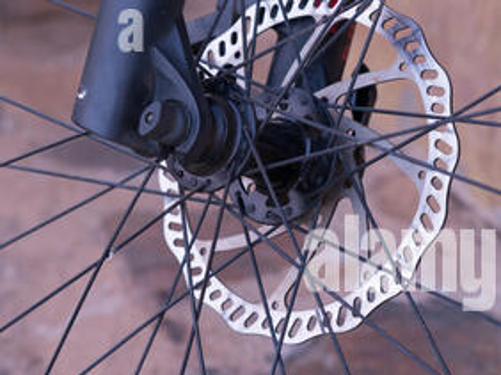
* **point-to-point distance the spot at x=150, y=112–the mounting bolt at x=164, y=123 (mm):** 8
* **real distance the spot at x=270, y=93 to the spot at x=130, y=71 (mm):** 85
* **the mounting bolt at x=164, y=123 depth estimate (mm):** 714
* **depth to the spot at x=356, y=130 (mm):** 782
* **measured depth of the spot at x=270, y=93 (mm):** 774
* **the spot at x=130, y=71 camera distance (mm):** 711
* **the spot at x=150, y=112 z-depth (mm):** 709
